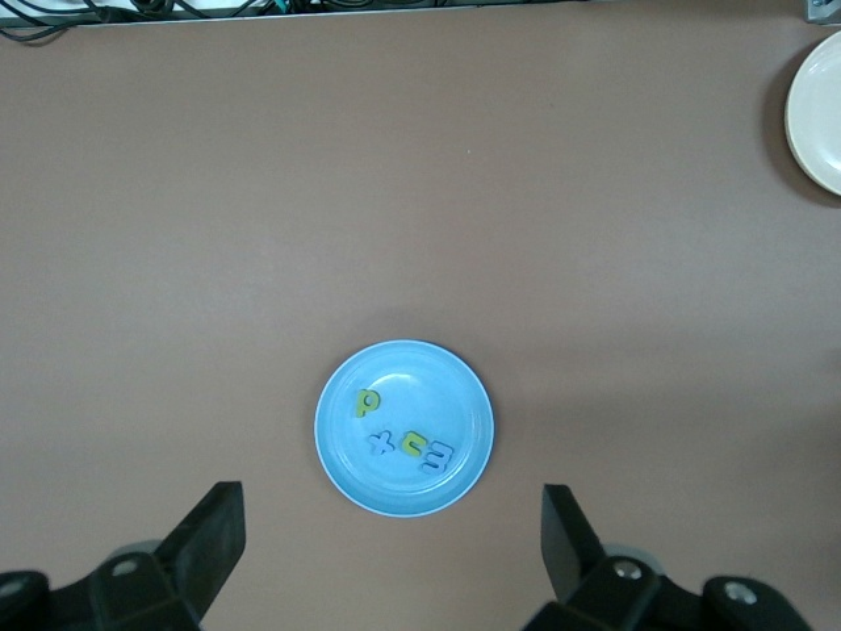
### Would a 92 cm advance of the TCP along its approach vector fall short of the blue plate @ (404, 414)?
Nope.

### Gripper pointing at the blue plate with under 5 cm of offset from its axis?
Nope.

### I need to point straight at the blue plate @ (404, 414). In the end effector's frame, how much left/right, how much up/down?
1.4 cm left and 8.2 cm down.

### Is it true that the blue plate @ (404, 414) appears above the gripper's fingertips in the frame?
Yep.

